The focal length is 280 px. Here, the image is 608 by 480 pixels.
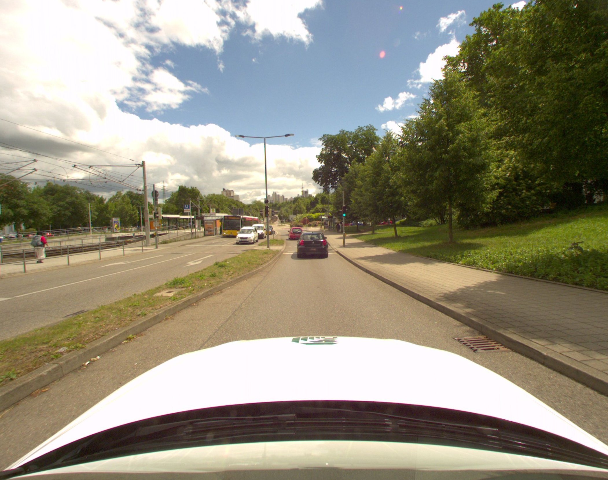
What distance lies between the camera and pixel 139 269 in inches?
472

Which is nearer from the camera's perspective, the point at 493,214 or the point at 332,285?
the point at 332,285

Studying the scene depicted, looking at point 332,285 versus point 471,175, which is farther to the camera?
point 471,175

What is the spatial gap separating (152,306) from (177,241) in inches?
1034

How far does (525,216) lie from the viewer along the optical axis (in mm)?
18234

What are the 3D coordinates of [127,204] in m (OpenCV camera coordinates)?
(-33.87, -6.89, 54.44)

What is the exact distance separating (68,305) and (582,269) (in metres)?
12.0

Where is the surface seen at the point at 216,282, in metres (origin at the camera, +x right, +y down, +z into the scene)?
(-2.34, 1.13, 7.66)

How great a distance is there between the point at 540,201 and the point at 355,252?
464 inches

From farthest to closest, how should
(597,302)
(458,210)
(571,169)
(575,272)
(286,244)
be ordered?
1. (286,244)
2. (458,210)
3. (571,169)
4. (575,272)
5. (597,302)

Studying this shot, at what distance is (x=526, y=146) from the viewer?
727 cm

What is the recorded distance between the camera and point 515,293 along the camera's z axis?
5762 millimetres

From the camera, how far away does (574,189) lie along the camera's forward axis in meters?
18.6

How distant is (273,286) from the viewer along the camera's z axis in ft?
26.3

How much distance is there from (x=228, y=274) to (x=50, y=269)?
8906 mm

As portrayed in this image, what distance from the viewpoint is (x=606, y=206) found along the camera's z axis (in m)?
15.2

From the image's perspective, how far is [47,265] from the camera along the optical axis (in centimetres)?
1339

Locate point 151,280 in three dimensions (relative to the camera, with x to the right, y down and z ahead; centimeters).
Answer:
(-501, 130, 939)

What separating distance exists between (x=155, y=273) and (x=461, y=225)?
20299 mm

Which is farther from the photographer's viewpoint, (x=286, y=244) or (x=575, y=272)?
(x=286, y=244)

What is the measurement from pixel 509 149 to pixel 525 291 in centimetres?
399

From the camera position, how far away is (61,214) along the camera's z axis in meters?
39.8

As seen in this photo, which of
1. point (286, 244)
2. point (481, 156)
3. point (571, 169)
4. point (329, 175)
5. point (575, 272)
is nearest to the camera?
point (575, 272)
